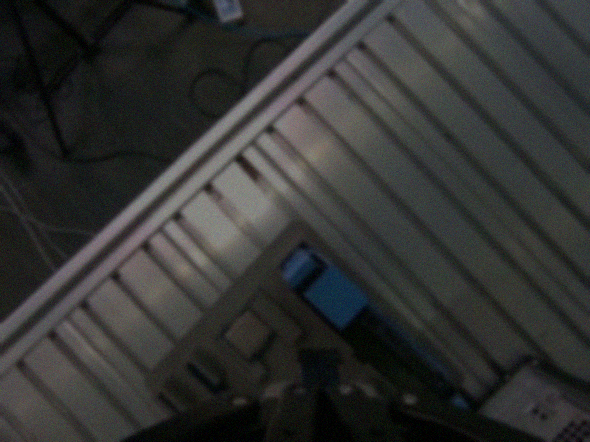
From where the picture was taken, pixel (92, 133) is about 1.179 m away.
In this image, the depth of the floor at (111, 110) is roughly 1.182 m.
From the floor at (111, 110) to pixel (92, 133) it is 0.098 m.
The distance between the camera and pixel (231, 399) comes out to 0.112 m.
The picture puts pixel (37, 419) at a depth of 0.336 m.
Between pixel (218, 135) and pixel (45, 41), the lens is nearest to pixel (218, 135).
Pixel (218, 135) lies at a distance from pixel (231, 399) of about 0.275 m.
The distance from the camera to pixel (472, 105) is 0.351 m.
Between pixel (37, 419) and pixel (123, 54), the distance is 1.168 m.
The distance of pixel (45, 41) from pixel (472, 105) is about 1.349 m.
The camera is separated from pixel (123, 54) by 1.184 m.
